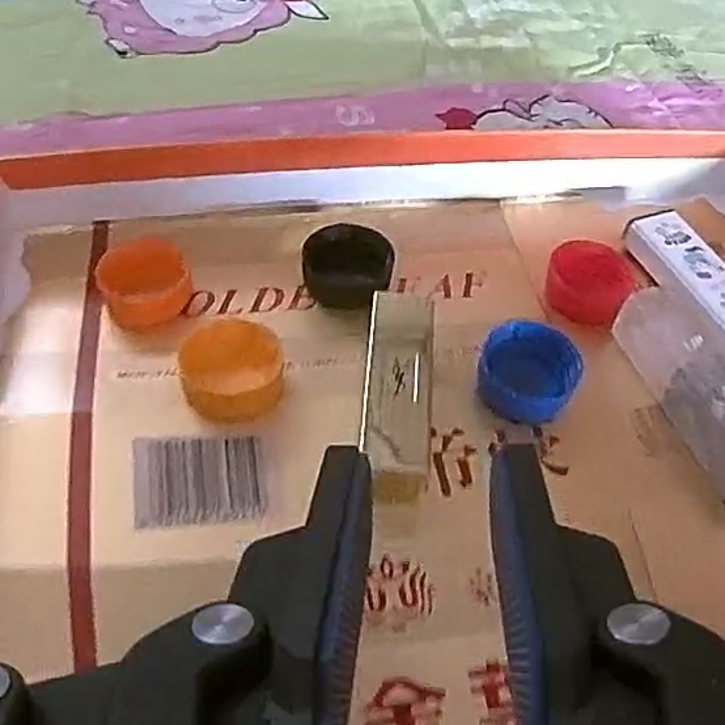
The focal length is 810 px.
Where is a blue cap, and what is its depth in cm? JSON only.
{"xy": [528, 372], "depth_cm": 23.7}
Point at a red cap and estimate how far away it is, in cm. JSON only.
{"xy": [586, 276], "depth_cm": 26.6}
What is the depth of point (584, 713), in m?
0.07
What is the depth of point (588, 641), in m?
0.08
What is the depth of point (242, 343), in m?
0.22
